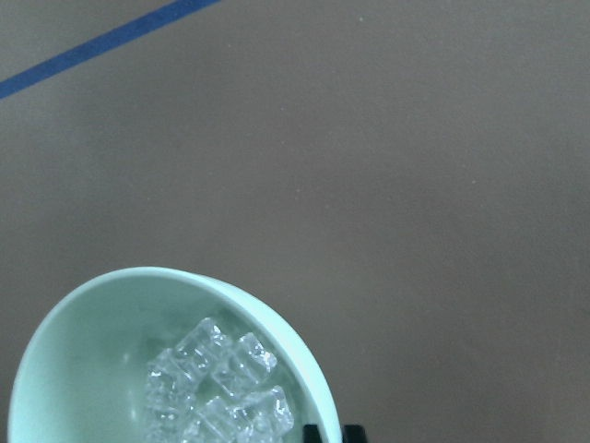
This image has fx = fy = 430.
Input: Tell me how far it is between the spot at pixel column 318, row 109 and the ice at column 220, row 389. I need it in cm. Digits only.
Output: 13.3
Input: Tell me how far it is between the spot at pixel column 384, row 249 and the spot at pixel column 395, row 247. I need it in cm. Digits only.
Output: 0.5
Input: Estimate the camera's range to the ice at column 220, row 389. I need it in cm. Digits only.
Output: 19.0
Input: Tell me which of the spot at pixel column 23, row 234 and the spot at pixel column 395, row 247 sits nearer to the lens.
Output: spot at pixel column 395, row 247
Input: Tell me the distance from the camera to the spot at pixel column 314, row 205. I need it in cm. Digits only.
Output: 19.3
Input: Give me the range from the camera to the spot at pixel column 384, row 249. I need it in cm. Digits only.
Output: 18.4
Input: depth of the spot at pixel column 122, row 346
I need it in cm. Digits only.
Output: 19.1
